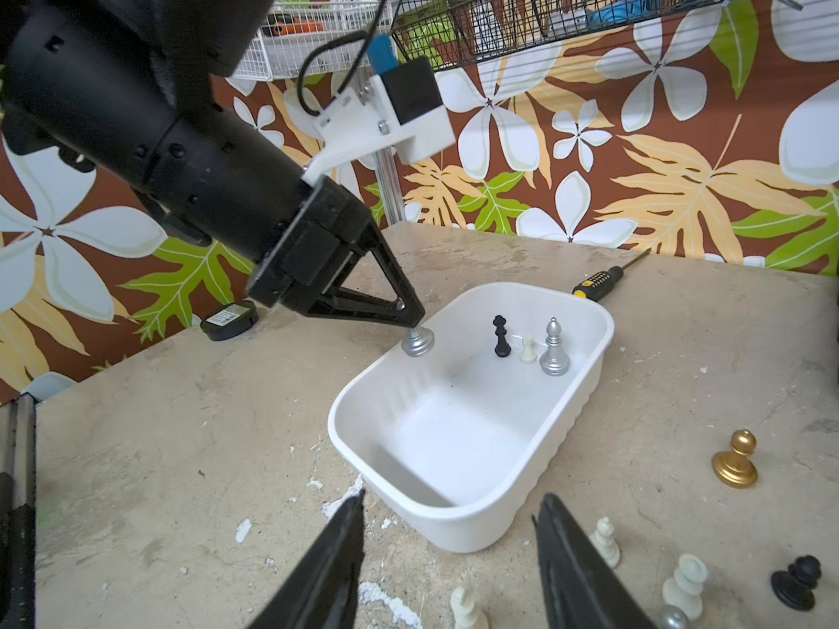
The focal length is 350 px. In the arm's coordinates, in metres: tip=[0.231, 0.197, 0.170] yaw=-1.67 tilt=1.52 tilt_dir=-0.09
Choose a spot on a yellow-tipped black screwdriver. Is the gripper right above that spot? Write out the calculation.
Yellow-tipped black screwdriver: pixel (598, 283)
Spot straight below the gripper: below the picture
Gap right in the picture ≈ 0.164 m
Gap up in the picture ≈ 0.344 m
Picture right, in the arm's axes = (cos(yaw), sin(yaw)) = (cos(-1.67), sin(-1.67)) = (-0.099, -0.995)
Picture up, in the arm's axes = (-sin(yaw), cos(yaw)) = (0.995, -0.099)
Move = gap right × picture right + gap up × picture up = 0.164 × (-0.099, -0.995) + 0.344 × (0.995, -0.099) = (0.326, -0.197) m
Target = tip + move = (0.231, 0.197) + (0.326, -0.197) = (0.557, 0.000) m
Length of the move = √(0.326² + (-0.197)²) = 0.381 m
Lined up (within 0.02 m)? 0.381 ≥ 0.02, so no
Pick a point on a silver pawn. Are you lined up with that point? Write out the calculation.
Silver pawn: pixel (417, 344)
Spot straight below the gripper: below the picture
Gap right in the picture ≈ -0.034 m
Gap up in the picture ≈ 0.157 m
Picture right, in the arm's axes = (cos(yaw), sin(yaw)) = (cos(-1.67), sin(-1.67)) = (-0.099, -0.995)
Picture up, in the arm's axes = (-sin(yaw), cos(yaw)) = (0.995, -0.099)
Move = gap right × picture right + gap up × picture up = -0.034 × (-0.099, -0.995) + 0.157 × (0.995, -0.099) = (0.160, 0.018) m
Target = tip + move = (0.231, 0.197) + (0.160, 0.018) = (0.391, 0.215) m
Length of the move = √(0.160² + 0.018²) = 0.161 m
Lined up (within 0.02 m)? 0.161 ≥ 0.02, so no
